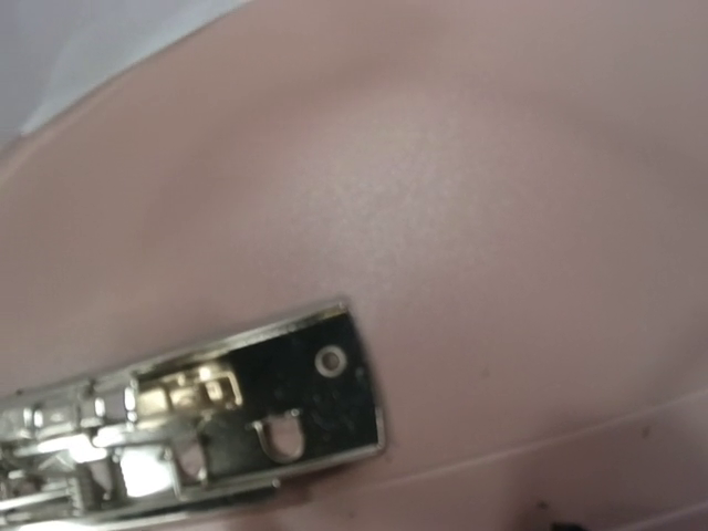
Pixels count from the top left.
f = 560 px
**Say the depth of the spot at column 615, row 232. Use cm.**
10.0 centimetres.

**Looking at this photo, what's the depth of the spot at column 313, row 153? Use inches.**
4.6 inches.

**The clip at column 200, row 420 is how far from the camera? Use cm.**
11.1 centimetres.

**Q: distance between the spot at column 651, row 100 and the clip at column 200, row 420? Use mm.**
111 millimetres.

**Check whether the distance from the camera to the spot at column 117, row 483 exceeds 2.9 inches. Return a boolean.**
True

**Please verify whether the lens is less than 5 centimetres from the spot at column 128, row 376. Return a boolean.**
False

